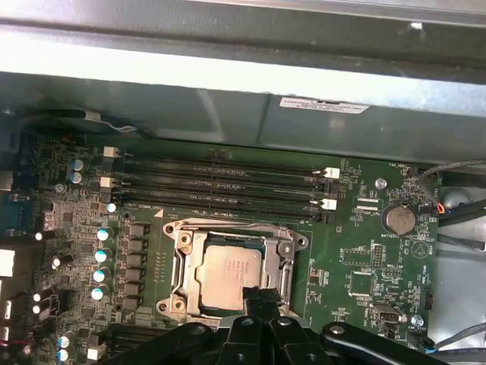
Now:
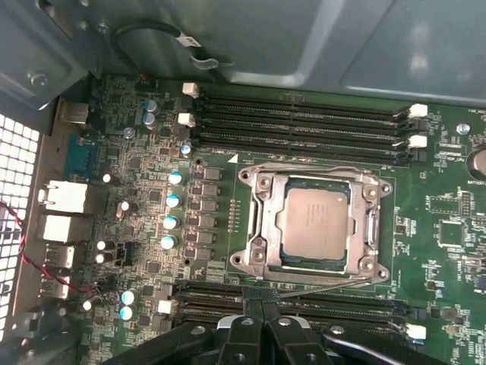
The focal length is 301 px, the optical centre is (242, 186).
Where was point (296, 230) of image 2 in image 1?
[214, 283]
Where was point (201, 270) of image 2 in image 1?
[131, 315]
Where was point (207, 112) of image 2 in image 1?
[132, 169]
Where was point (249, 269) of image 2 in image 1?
[172, 316]
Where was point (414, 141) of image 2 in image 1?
[326, 204]
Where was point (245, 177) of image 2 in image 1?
[169, 231]
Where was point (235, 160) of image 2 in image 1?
[161, 215]
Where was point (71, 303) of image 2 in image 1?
[12, 349]
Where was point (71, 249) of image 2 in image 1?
[9, 302]
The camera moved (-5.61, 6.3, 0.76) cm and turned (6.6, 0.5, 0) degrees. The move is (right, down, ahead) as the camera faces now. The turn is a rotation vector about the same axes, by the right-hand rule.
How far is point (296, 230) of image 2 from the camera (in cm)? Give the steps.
Match in image 1: (214, 283)
Lens distortion: small
With the camera's turn undone = (214, 283) rotated by (-6.6, -0.5, 0) degrees = (210, 323)
Disparity in y = 323 - 230 = 93 px
Pixels from centre = 323 - 186 = 137 px
Depth = (focal length * move down - pixels from centre * move ahead) / disparity = (301 * 6.3 - 137 * 0.76) / 93 = (1896.3 - 104.12) / 93 = 1792.18 / 93 = 19.3 cm
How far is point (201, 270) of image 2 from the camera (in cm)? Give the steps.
Match in image 1: (131, 315)
Lens distortion: small
With the camera's turn undone = (131, 315) rotated by (-6.6, -0.5, 0) degrees = (121, 359)
Disparity in y = 359 - 270 = 89 px
Pixels from centre = 359 - 186 = 173 px
Depth = (focal length * move down - pixels from centre * move ahead) / disparity = (301 * 6.3 - 173 * 0.76) / 89 = (1896.3 - 131.48) / 89 = 1764.82 / 89 = 19.8 cm
